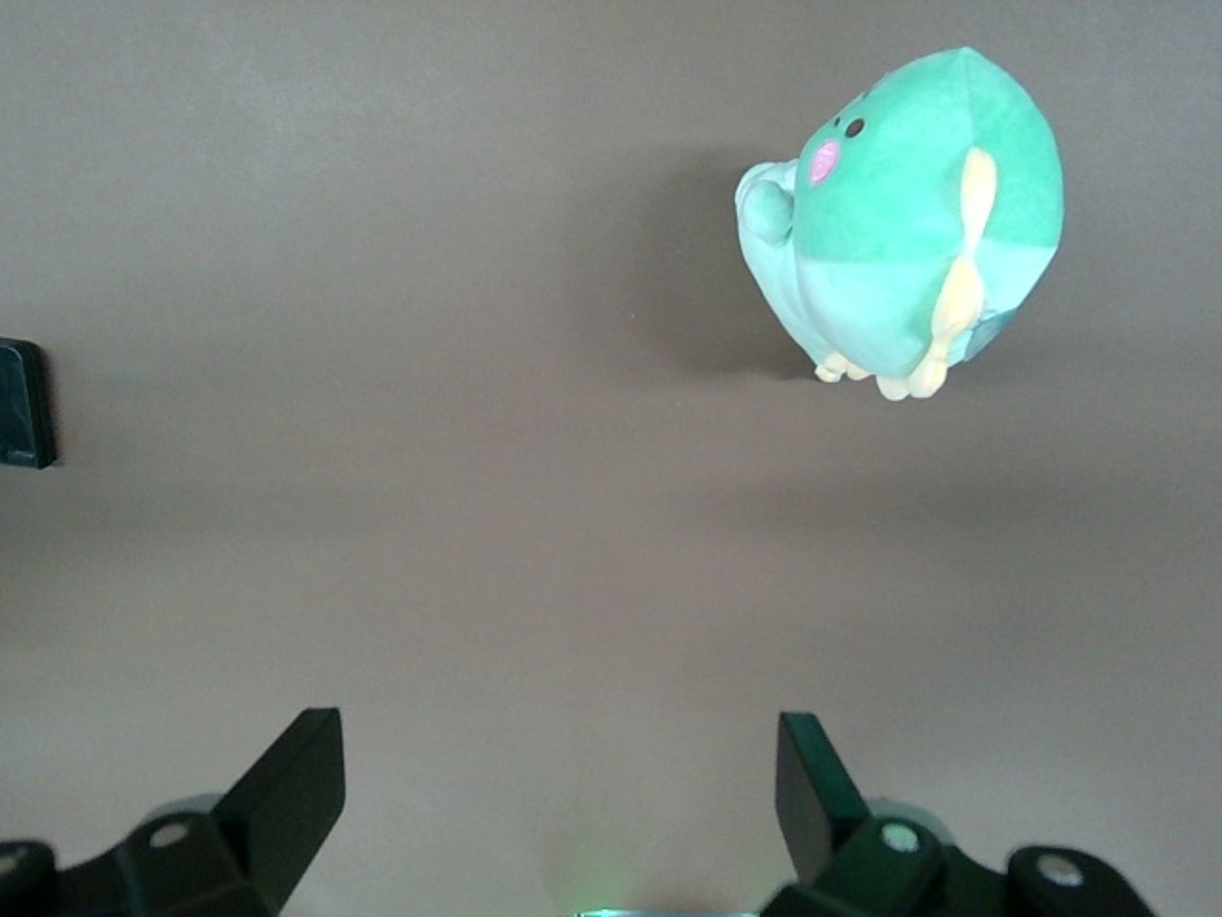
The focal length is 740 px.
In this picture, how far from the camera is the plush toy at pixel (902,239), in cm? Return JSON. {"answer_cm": 27.6}
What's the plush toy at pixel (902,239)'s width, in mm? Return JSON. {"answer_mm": 109}
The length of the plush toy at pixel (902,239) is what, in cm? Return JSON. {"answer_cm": 15.8}
